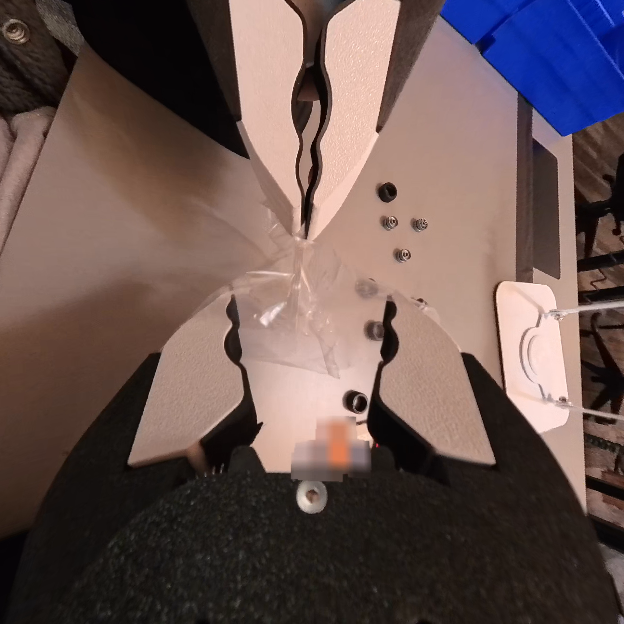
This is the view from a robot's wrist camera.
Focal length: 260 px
[request] From the viewpoint of this shot, is the spot at [417, 372] under 0.043 m away?
[reply] Nope.
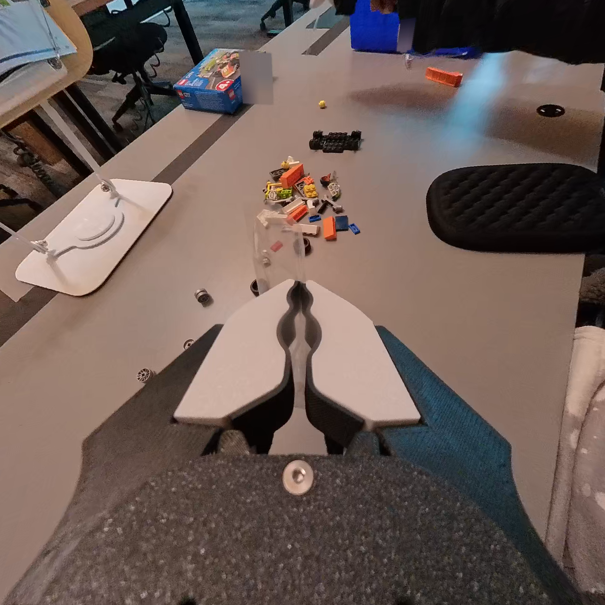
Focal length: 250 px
[request] From the viewpoint of this shot, is the spot at [401, 392] under 0.05 m away?
[reply] Nope.
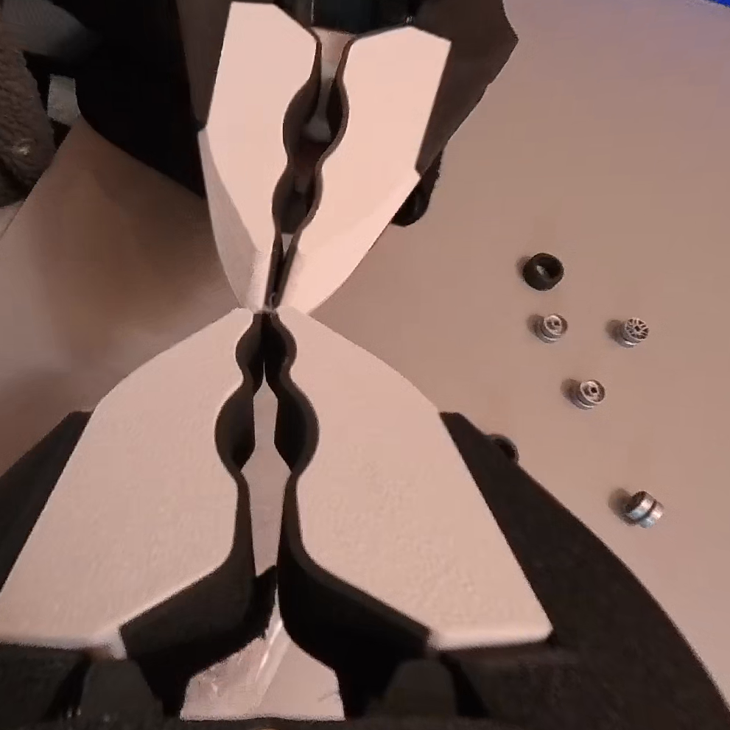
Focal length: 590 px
[request] From the viewpoint of this shot, is the spot at [142, 200] under 0.42 m away?
[reply] Yep.
